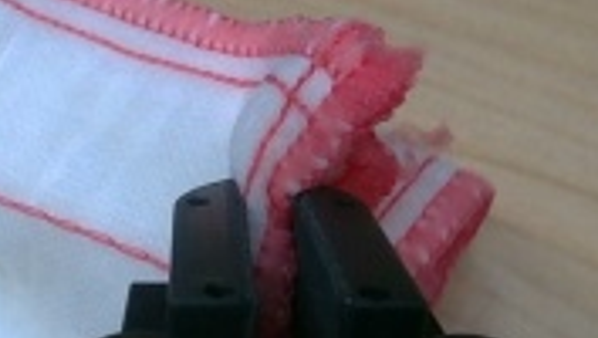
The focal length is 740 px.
Operator: how far away is point (x=528, y=65) from the camera in this shot
Use a full sentence.
Robot: In camera coordinates, point (x=528, y=65) has a depth of 18.2cm.
Operator: How distant is point (x=275, y=65) from point (x=549, y=174)? Tell me briefly.
Robot: Straight-line distance, point (x=549, y=174) to point (x=275, y=65): 8.5cm.
Operator: If I'm looking through this camera, how far away is point (x=275, y=65)? Use a full sentence.
Robot: Relative to the camera, point (x=275, y=65) sits at a depth of 9.9cm.
Operator: Give me the depth of point (x=113, y=288). Use a full sentence.
Robot: From where the picture was taken, point (x=113, y=288) is about 10.1cm away.
Operator: please estimate depth for point (x=549, y=174)
Use a full sentence.
Robot: The distance between the lens and point (x=549, y=174) is 16.3cm.
Operator: I'm trying to tell which is farther from the camera, point (x=376, y=319) or point (x=69, y=59). Use a full sentence.
Robot: Comparing point (x=69, y=59) and point (x=376, y=319), the more distant object is point (x=69, y=59).
Operator: If you measured straight from point (x=376, y=319) to point (x=528, y=65) with a ruler, what would you get? Use a full sentence.
Robot: Measured in 3D, the distance from point (x=376, y=319) to point (x=528, y=65) is 12.5cm.
